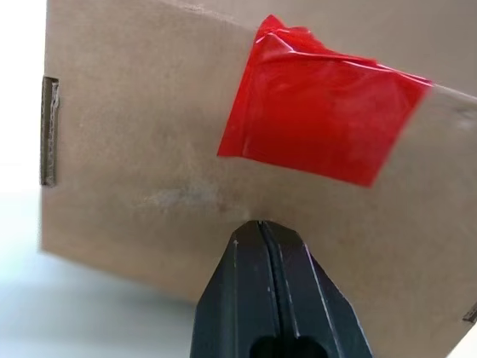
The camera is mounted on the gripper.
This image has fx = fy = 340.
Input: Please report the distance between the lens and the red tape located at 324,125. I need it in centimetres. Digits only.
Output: 8.1
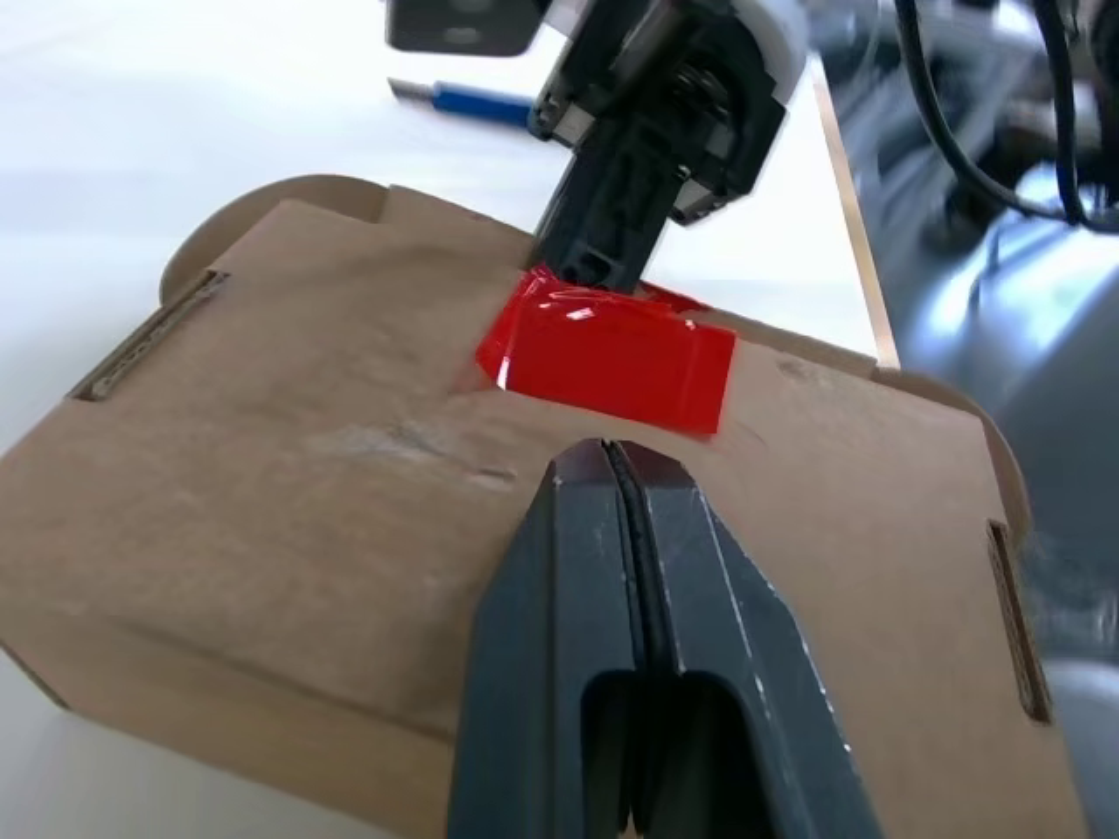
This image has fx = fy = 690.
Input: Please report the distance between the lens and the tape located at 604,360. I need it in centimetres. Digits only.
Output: 12.6
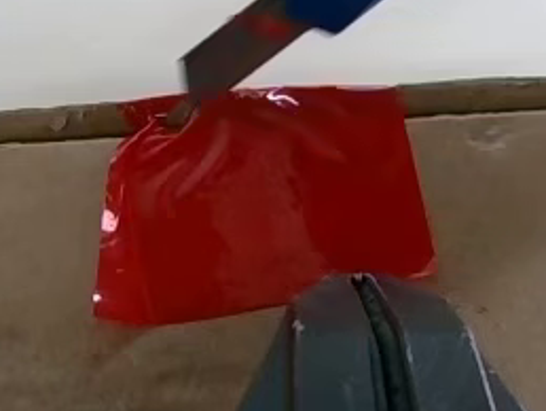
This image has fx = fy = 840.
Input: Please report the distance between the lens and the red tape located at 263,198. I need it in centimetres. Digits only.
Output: 11.5
